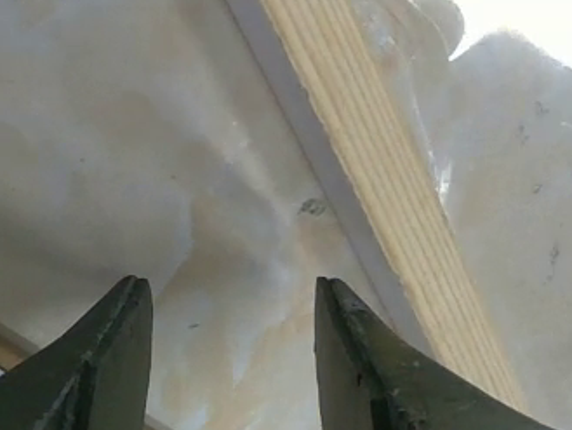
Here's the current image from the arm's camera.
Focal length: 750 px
What's farther from the viewpoint: point (525,42) or point (353,107)? Point (525,42)
Quick one: point (341,9) nearer the lens than point (272,345)? (Y/N) Y
Where along the depth axis is point (139,145), counting from the camera, in centimetres? Roughly 14.4 centimetres
Estimate the distance between the camera and point (89,279). I need it in centimetres. Roughly 14.9 centimetres
How far is point (195,185) from where the picture was taken, in centimetres? Roughly 15.1 centimetres
